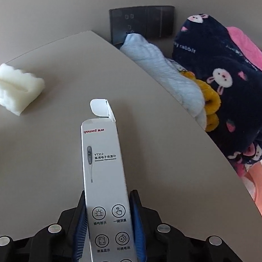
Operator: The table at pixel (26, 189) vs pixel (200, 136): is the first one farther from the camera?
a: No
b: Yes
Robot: a
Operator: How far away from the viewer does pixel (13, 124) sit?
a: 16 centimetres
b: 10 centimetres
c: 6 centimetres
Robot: a
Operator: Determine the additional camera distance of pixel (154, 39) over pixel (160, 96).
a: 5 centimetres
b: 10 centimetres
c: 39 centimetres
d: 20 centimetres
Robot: d
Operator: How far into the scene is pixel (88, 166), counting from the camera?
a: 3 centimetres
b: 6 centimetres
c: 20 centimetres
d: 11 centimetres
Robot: d
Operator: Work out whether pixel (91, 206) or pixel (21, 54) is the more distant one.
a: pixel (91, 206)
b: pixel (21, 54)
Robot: b
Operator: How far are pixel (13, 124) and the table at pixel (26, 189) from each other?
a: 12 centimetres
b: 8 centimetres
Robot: b
